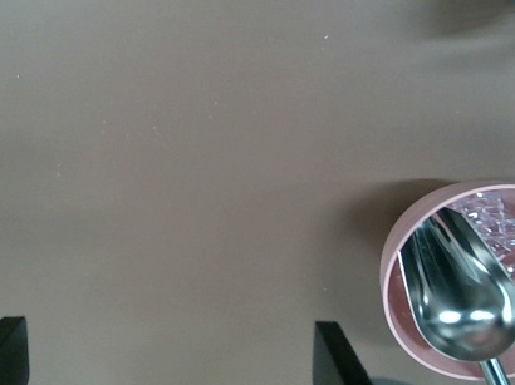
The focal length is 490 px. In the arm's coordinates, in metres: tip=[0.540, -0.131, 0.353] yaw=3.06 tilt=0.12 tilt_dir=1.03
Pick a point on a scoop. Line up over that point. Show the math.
Scoop: pixel (460, 299)
Where the gripper would land: (210, 137)
Offset right in the picture ≈ 0.234 m
Offset up in the picture ≈ -0.141 m
Picture right, in the arm's axes = (cos(yaw), sin(yaw)) = (cos(3.06), sin(3.06)) = (-0.997, 0.082)
Picture up, in the arm's axes = (-sin(yaw), cos(yaw)) = (-0.082, -0.997)
Move = offset right · picture right + offset up · picture up = 0.234 · (-0.997, 0.082) + (-0.141) · (-0.082, -0.997) = (-0.222, 0.160) m
Target = tip + move = (0.540, -0.131) + (-0.222, 0.160) = (0.318, 0.029) m
Length of the move = √((-0.222)² + 0.160²) = 0.274 m
Lined up before the move (within 0.02 m)? 0.274 ≥ 0.02, so no
